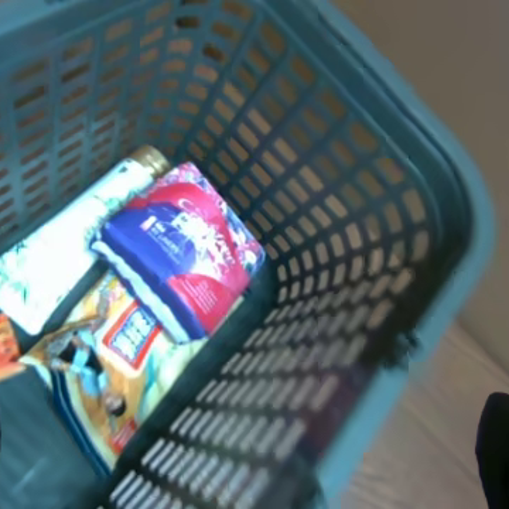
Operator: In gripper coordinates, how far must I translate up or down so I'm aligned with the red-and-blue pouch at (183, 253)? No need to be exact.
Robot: Move 10 centimetres down.
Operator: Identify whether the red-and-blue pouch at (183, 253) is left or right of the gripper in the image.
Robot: Left, judging by the image.
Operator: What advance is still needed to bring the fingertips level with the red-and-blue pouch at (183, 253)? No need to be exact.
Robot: Estimated 28 centimetres.
